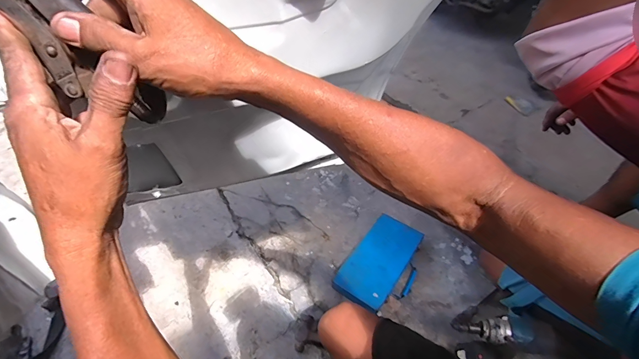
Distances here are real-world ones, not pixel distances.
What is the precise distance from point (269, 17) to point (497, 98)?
5.004ft

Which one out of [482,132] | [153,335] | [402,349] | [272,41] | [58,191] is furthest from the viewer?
[482,132]

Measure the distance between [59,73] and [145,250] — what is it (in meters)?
0.962

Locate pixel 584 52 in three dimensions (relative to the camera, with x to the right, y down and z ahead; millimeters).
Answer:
(258, -123, 318)

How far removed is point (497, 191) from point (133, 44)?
0.975ft

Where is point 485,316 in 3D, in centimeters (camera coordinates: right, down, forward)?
(44.2, 36.4, 87.2)

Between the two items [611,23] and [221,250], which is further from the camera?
[221,250]

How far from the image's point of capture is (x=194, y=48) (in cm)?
22.3

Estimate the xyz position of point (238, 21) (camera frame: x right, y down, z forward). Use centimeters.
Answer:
(-7.4, -14.5, 29.9)

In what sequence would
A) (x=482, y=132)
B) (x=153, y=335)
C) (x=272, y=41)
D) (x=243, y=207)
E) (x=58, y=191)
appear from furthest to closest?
(x=482, y=132)
(x=243, y=207)
(x=272, y=41)
(x=153, y=335)
(x=58, y=191)

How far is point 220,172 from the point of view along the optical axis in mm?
475

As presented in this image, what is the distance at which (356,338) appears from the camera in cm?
60.0

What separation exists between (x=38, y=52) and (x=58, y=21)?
34 mm

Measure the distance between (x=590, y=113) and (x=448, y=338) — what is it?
69.9 centimetres

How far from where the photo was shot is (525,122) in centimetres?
143.3

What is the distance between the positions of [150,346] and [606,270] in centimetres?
31.9

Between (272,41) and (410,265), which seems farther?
(410,265)

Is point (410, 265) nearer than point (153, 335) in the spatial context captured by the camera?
No

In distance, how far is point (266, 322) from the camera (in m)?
0.897

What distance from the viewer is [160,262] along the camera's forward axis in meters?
1.036

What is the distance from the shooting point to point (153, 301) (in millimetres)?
947

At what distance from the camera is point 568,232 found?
0.746 ft

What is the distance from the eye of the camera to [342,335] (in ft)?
2.003
